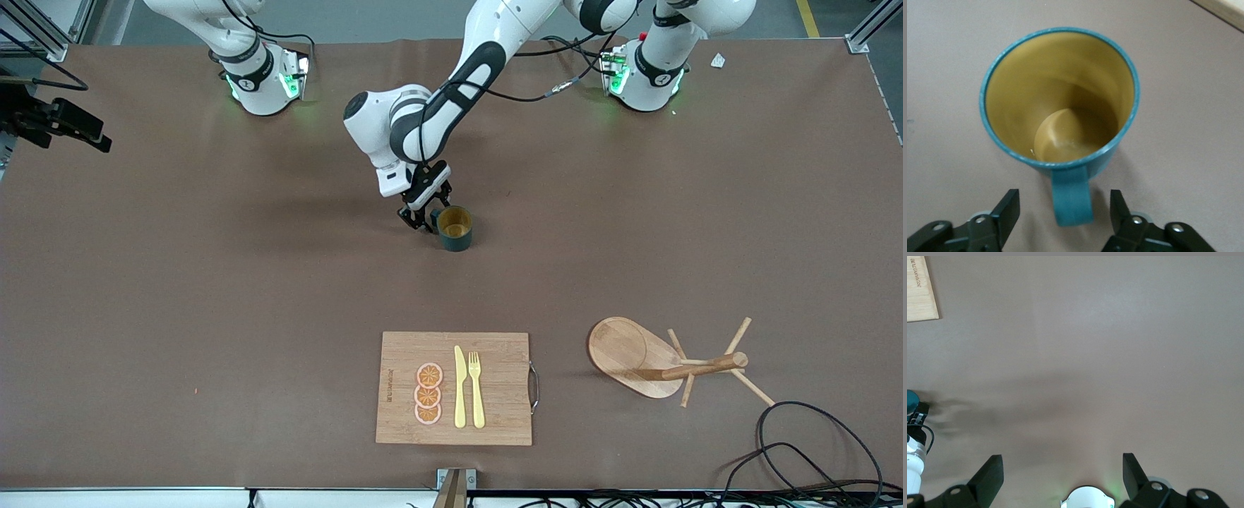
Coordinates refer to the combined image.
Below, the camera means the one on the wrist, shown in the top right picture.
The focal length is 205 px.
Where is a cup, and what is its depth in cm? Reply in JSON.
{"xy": [1059, 99], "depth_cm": 18.6}
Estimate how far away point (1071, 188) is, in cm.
9.2
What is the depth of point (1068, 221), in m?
0.093
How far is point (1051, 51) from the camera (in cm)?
12.8
